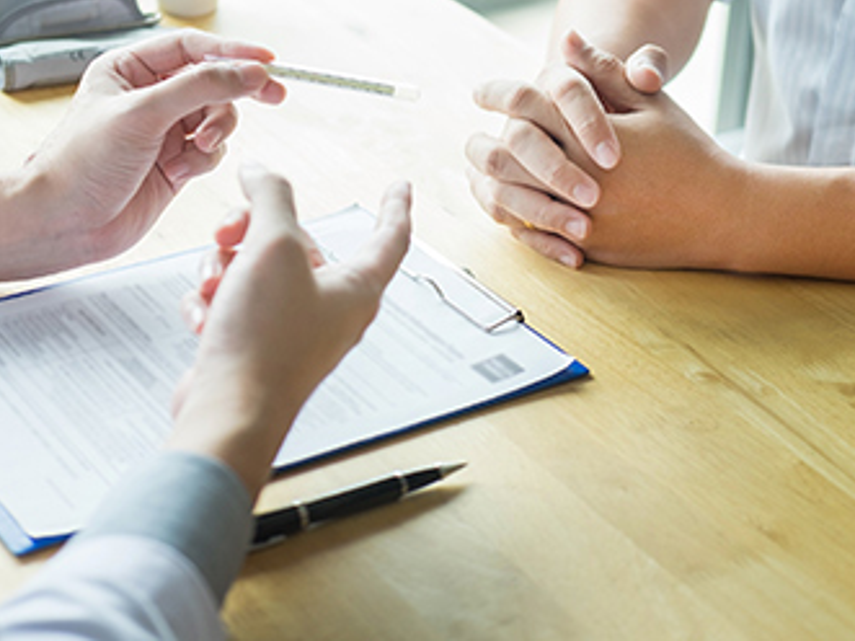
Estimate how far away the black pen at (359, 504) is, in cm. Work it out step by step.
Edges: (252, 534), (467, 464)
True size parallel to the image plane ≈ 13.5 cm
Size in the image = √((467 - 252)² + (534 - 464)²) = 226 px
Focal length ≈ 1270 px
Distance from the camera = focal length × true size / size in the image = 1270 × 13.5 / 226 = 75.9 cm
